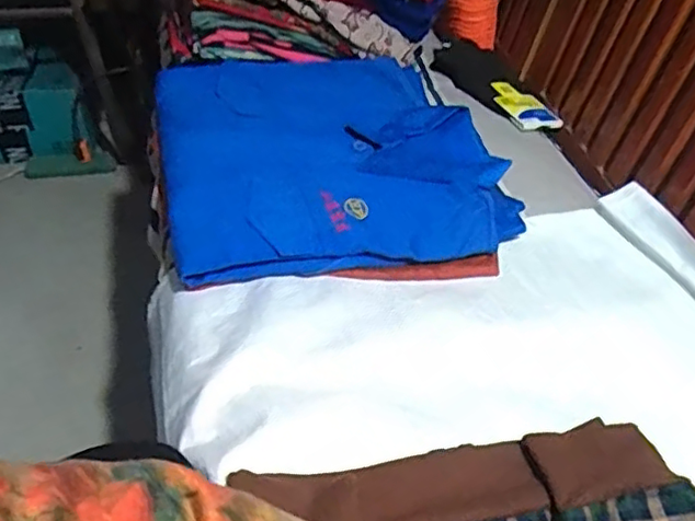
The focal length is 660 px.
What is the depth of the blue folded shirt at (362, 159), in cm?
72.2
